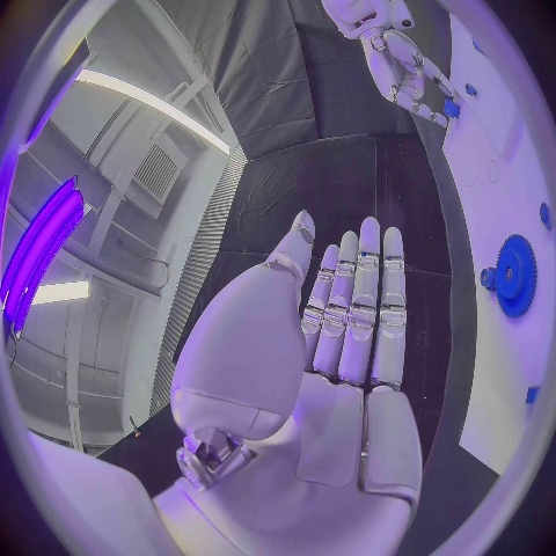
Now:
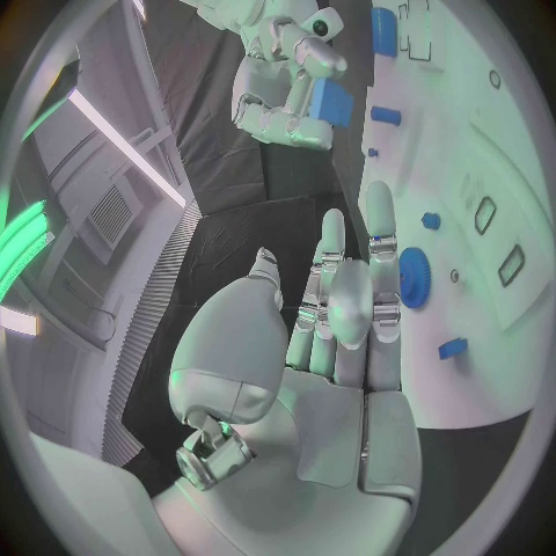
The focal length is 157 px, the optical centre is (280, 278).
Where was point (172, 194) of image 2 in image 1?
[215, 142]
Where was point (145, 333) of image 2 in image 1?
[197, 278]
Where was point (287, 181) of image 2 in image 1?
[342, 117]
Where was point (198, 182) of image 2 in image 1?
[241, 125]
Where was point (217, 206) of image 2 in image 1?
[263, 149]
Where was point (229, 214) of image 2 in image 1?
[278, 156]
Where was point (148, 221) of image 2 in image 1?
[194, 172]
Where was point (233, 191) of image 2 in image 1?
[281, 131]
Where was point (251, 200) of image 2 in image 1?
[302, 140]
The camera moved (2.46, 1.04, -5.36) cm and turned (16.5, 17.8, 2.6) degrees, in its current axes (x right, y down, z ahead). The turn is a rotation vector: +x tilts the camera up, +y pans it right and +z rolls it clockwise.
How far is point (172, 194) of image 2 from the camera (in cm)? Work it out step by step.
Match in image 1: (215, 142)
Lens distortion: too large to triangulate
Depth by eye ≈ 157.8 cm
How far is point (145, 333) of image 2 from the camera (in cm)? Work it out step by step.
Match in image 1: (197, 278)
Lens distortion: too large to triangulate
Depth by eye ≈ 97.2 cm
